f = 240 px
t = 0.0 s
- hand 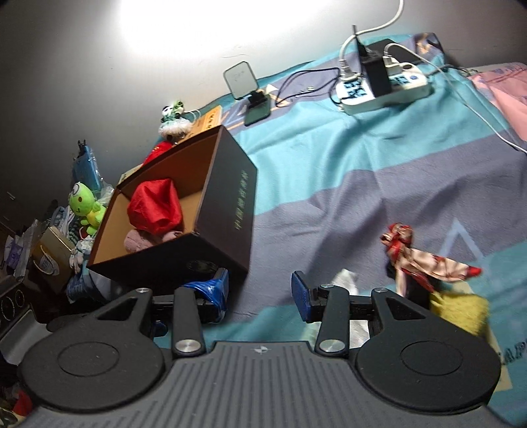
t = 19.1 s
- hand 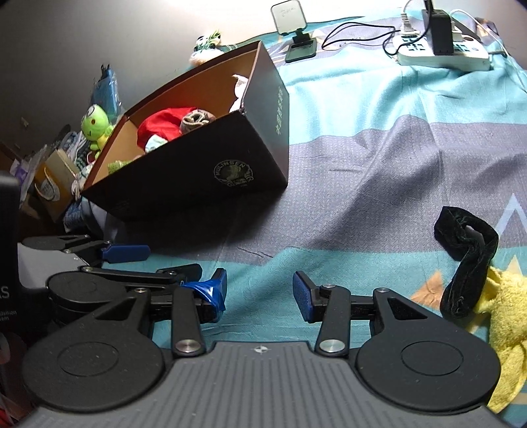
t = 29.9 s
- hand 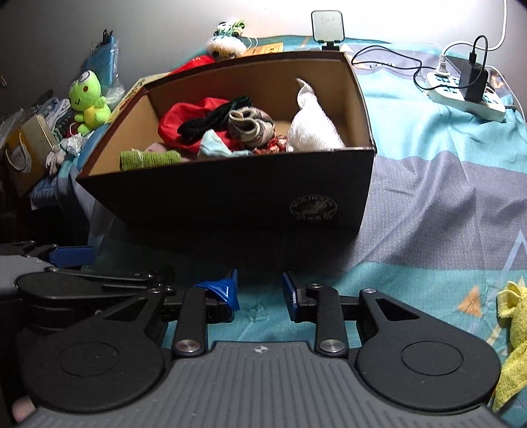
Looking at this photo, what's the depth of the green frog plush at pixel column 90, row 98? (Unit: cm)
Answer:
Approximately 50.5 cm.
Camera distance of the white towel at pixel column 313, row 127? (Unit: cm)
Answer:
Approximately 26.8 cm.
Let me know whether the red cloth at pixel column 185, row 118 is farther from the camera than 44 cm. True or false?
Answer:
False.
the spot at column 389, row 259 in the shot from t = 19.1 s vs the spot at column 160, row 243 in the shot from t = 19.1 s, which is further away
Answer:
The spot at column 160, row 243 in the shot from t = 19.1 s.
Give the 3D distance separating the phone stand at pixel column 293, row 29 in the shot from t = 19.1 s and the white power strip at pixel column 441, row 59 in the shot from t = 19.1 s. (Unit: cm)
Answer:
Approximately 31.7 cm.
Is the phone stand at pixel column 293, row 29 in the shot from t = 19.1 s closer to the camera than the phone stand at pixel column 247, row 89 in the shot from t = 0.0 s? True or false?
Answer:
True.
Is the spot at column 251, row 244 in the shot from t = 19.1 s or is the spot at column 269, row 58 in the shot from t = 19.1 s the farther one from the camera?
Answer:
The spot at column 269, row 58 in the shot from t = 19.1 s.
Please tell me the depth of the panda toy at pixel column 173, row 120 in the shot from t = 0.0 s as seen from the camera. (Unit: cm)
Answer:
Approximately 65.6 cm.
